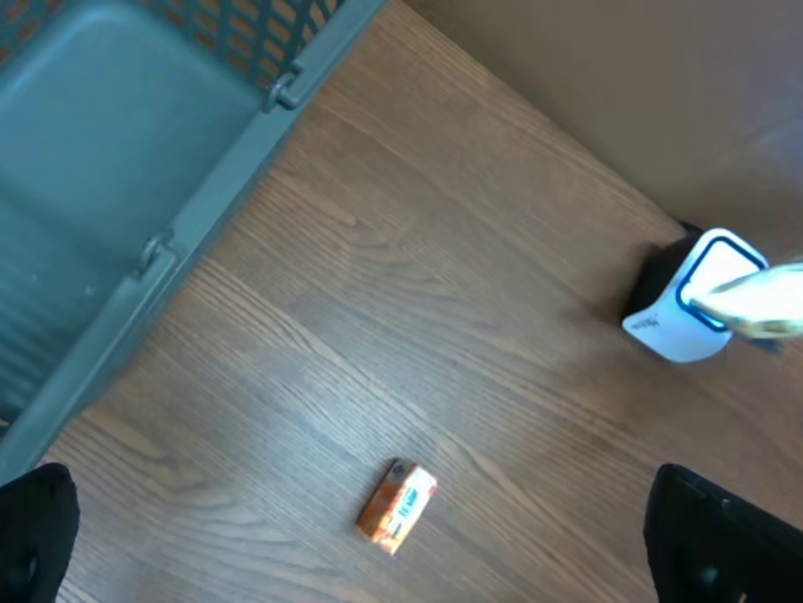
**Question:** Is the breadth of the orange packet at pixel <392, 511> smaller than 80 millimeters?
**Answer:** Yes.

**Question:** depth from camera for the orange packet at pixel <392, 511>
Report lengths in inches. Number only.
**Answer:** 18

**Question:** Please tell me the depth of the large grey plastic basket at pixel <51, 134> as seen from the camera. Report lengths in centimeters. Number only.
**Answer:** 49

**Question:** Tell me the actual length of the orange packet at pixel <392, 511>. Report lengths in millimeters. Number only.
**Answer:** 73

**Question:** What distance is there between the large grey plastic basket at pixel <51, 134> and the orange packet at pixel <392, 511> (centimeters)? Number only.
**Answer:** 45

